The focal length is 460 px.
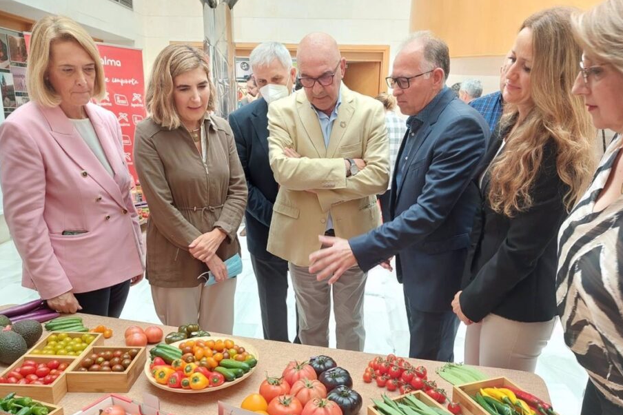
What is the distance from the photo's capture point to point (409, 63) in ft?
5.99

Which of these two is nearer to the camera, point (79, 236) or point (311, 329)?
point (79, 236)

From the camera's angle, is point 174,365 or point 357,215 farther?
point 357,215

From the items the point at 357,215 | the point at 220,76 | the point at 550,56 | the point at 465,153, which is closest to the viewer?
the point at 550,56

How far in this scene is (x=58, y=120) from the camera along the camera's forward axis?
1.85 metres

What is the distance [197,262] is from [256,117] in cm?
88

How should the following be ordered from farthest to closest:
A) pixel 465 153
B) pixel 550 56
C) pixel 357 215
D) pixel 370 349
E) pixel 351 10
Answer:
pixel 351 10 → pixel 370 349 → pixel 357 215 → pixel 465 153 → pixel 550 56

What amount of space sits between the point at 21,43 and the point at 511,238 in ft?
21.7

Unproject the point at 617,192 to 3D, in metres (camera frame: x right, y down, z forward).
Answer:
(0.66, -0.03, 0.97)

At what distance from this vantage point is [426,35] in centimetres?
186

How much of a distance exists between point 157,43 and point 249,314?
20.3 feet

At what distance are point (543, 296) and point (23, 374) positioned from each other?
5.60 feet

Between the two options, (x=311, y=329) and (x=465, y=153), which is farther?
(x=311, y=329)

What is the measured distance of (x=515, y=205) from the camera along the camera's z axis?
142cm

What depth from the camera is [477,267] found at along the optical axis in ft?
5.44

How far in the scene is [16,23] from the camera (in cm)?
598

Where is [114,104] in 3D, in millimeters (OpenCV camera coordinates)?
(-2018, -1057, 4767)

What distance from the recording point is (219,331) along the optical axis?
7.27 feet

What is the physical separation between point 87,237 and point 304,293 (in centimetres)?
106

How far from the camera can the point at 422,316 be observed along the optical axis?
191 cm

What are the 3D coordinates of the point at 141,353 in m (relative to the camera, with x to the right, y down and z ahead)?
(-0.57, 0.50, 1.55)

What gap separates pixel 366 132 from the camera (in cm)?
215

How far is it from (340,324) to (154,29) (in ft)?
24.2
